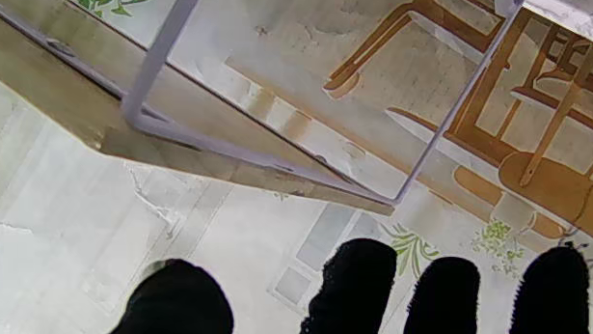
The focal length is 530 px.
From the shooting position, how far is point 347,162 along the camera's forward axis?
0.671 m

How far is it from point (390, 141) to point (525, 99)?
0.559ft

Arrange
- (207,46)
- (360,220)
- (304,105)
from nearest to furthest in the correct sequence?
(360,220) → (304,105) → (207,46)

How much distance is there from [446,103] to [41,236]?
589 millimetres

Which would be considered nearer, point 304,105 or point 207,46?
point 304,105

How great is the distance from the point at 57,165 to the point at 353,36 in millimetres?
457

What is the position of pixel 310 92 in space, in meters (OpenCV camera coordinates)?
(0.023, -0.095, 0.708)

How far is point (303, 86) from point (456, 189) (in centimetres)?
24.3

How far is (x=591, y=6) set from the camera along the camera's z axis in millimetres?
326

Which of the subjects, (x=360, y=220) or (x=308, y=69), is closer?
(x=360, y=220)

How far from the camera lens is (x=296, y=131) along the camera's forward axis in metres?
0.703

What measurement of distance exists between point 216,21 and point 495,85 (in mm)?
389

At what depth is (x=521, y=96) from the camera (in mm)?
620

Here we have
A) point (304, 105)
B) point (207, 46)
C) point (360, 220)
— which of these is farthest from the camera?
point (207, 46)

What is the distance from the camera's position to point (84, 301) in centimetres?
75.3

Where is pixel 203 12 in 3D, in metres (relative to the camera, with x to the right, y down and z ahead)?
(-0.122, -0.211, 0.786)

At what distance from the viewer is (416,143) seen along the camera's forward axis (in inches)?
25.52

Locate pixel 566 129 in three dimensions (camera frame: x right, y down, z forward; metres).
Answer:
(0.322, -0.045, 0.595)

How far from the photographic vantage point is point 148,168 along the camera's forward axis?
2.502 ft

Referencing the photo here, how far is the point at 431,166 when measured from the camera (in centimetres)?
63.5

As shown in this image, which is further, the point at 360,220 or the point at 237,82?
the point at 237,82

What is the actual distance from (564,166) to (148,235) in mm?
541

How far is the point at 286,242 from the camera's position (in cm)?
67.5
